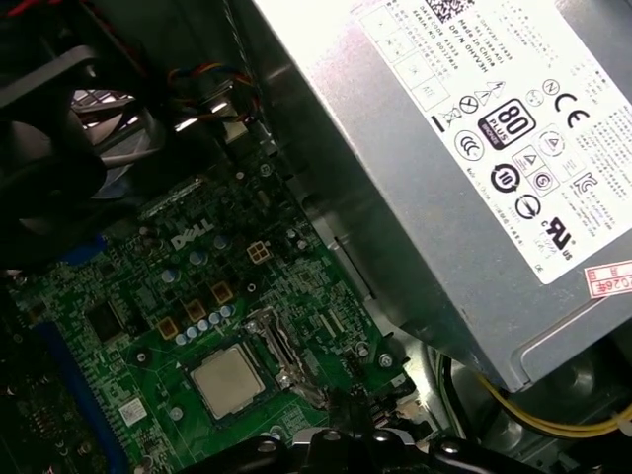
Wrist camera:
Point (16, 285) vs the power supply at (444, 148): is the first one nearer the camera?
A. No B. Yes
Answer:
A.
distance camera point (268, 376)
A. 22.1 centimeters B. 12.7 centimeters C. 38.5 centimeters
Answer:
A.
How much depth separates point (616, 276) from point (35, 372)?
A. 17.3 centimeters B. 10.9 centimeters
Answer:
B.
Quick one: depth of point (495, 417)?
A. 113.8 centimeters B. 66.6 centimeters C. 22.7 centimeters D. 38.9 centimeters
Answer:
C.
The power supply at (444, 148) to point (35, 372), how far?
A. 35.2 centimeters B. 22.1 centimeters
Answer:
B.
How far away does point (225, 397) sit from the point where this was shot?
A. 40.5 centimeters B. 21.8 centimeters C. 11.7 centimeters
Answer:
B.
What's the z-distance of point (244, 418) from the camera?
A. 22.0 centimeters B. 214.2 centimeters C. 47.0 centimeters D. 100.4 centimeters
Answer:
A.
